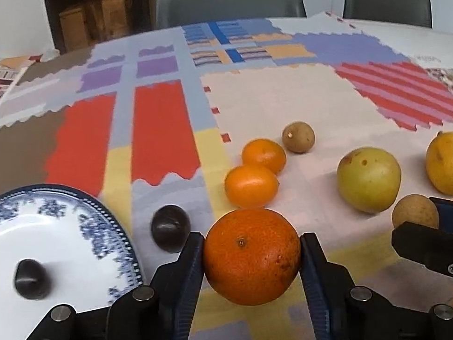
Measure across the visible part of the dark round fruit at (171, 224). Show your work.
True span ≈ 3.0 cm
Edge pixels: (159, 248), (180, 207)
Apparent span = √((180 - 159)² + (248 - 207)²) = 46 px
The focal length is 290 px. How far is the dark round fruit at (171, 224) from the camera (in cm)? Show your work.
Distance from the camera = focal length × true span / apparent span = 290 × 3.0 / 46 = 18.9 cm
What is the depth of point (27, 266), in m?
0.137
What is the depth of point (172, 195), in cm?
21.9
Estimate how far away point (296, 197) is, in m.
0.221
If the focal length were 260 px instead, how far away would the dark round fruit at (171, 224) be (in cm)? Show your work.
Distance from the camera = focal length × true span / apparent span = 260 × 3.0 / 46 = 17.0 cm
